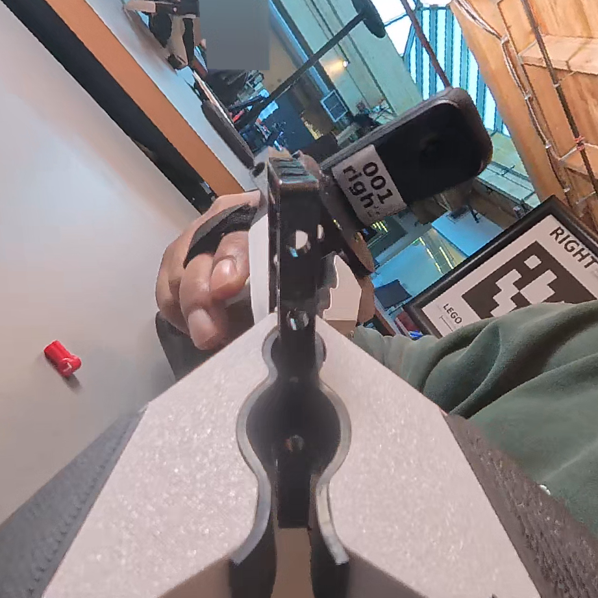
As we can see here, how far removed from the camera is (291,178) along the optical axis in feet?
0.345

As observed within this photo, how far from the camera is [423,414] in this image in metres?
0.094

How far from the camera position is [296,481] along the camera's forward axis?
4.47 inches

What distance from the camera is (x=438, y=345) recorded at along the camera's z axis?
1.588 ft

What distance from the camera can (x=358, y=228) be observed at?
317 millimetres

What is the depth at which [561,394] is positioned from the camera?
37.0 cm

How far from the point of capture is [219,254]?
0.228m

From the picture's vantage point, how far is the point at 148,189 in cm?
57.4
